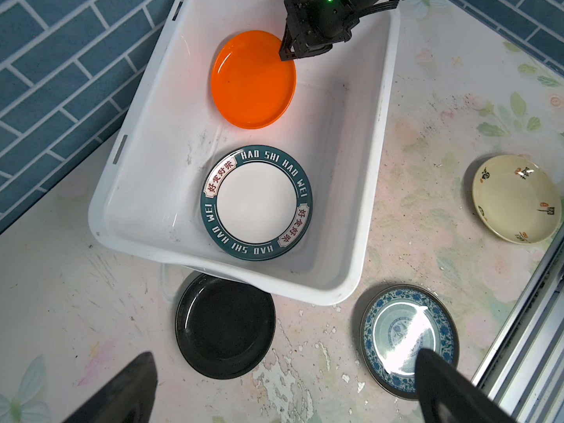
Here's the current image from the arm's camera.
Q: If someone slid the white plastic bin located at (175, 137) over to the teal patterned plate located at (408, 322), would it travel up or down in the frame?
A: Down.
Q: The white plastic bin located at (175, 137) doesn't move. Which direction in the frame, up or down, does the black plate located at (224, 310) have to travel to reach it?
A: Up.
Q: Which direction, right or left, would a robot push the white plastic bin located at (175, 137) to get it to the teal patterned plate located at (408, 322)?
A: Right.
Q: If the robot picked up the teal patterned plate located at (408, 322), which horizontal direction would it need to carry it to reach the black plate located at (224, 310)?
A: Left.
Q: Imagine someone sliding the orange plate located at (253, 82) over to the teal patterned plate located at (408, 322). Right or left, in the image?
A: Right.
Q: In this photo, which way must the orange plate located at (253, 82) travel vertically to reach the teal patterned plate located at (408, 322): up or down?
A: Down.
